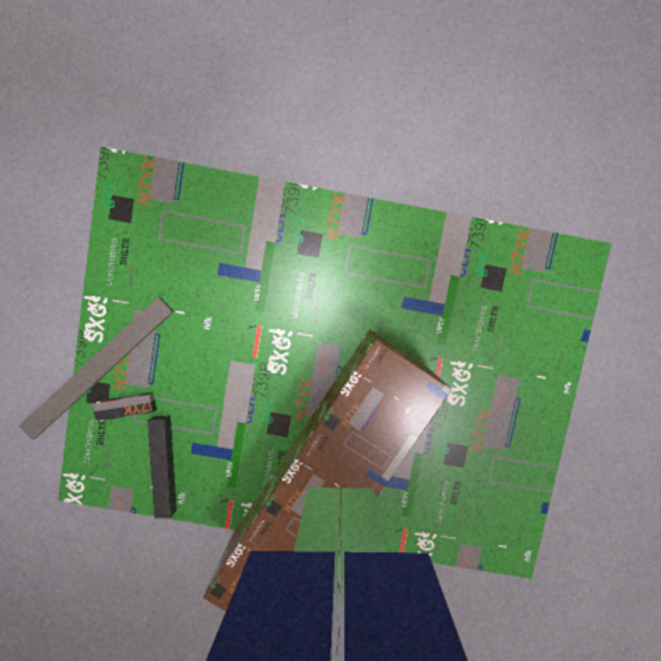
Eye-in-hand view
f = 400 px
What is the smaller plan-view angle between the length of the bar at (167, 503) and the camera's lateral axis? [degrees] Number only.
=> 88
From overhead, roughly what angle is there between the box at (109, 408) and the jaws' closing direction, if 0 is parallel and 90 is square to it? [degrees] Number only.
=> 10
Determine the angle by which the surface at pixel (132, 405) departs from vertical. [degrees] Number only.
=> 89
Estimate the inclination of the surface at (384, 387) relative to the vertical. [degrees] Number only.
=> 90
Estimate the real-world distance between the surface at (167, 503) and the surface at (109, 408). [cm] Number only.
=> 9.9
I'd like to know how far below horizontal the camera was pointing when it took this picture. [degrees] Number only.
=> 84
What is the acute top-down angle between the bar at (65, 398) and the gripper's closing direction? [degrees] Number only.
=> 43
